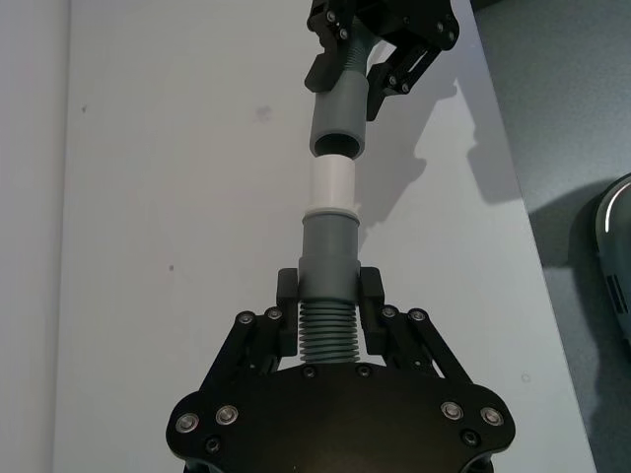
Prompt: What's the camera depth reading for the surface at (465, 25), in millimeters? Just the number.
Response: 302

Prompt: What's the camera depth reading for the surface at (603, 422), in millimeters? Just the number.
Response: 777

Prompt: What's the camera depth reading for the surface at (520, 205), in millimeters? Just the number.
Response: 266

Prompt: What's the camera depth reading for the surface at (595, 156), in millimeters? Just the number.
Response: 847

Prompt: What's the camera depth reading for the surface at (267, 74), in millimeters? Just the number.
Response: 360

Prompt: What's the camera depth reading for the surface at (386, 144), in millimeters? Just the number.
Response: 307

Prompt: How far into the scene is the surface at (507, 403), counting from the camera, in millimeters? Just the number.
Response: 248

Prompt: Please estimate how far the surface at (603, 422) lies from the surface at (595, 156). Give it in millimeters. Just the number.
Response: 559

